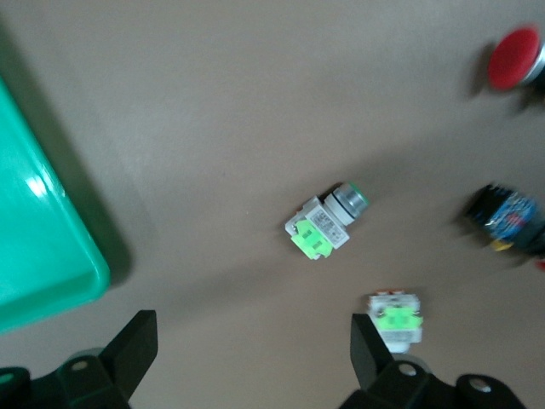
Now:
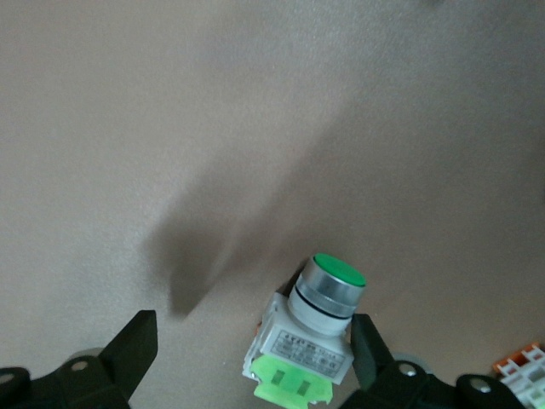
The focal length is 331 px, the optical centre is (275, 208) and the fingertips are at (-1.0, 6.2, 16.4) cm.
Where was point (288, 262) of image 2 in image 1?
[329, 183]
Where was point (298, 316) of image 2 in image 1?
[330, 207]
